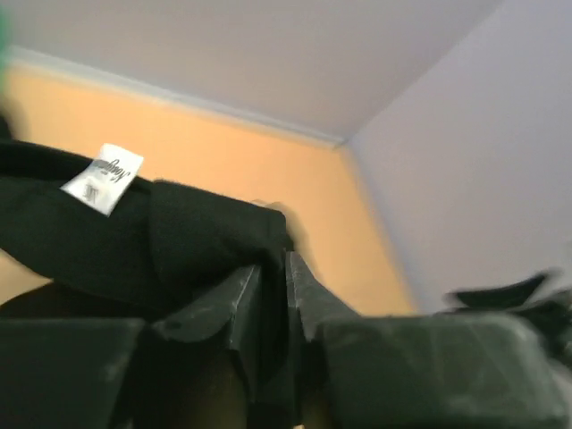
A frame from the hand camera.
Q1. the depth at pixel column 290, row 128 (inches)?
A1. I'd estimate 34.1 in.

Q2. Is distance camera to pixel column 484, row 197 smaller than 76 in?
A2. yep

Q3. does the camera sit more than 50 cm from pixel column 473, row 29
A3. yep

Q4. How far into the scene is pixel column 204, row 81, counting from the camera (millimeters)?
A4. Roughly 702 mm.

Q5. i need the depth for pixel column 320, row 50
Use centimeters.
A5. Somewhere near 71.0 cm.

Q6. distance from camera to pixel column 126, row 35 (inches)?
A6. Depth: 22.7 in.

